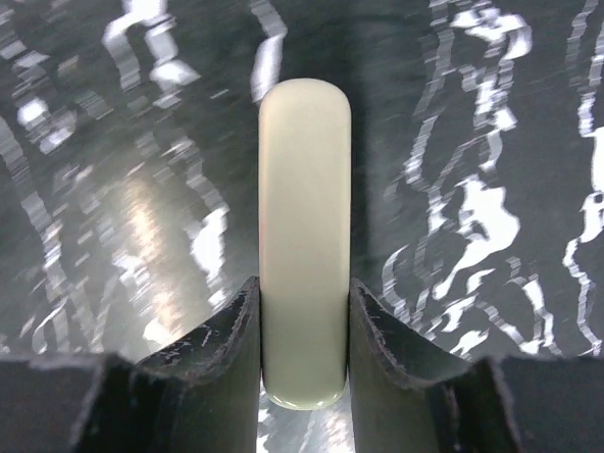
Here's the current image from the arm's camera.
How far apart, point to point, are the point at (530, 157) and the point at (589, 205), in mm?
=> 40
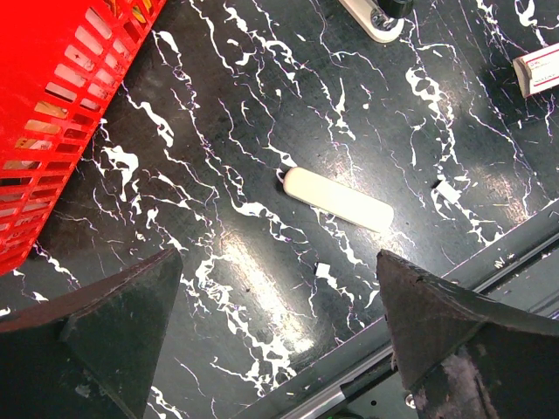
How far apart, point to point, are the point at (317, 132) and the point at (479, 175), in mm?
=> 177
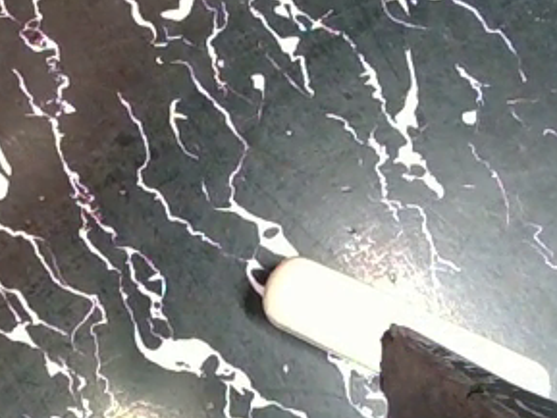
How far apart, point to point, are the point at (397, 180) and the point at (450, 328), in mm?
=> 77
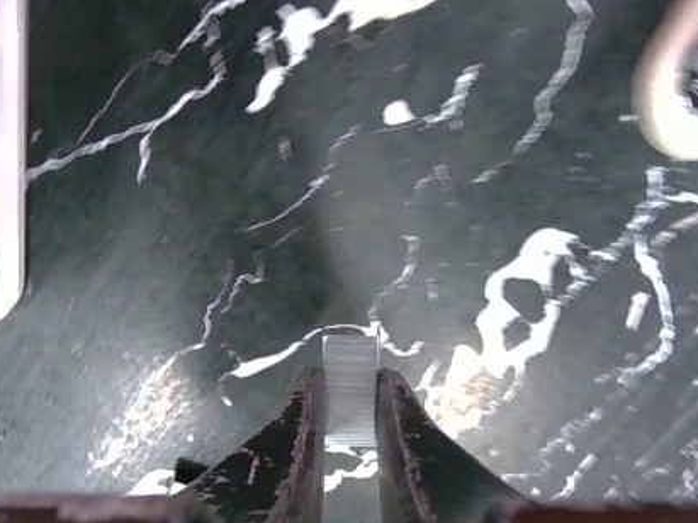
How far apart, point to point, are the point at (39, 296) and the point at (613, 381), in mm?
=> 161
